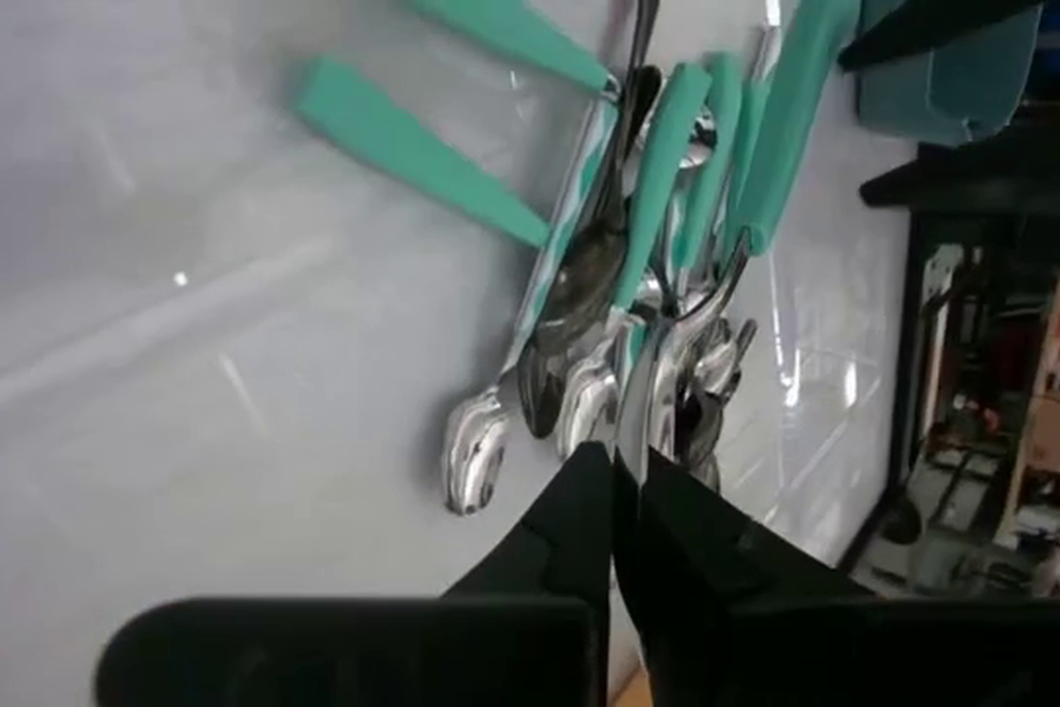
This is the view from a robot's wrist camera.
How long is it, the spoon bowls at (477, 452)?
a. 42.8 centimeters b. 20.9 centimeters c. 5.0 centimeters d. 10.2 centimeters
c.
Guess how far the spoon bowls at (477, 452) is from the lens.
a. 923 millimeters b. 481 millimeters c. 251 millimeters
c.
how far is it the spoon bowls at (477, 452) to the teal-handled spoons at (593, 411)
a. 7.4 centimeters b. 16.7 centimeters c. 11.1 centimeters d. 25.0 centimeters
a.
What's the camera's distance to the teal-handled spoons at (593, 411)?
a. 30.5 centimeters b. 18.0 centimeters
a.
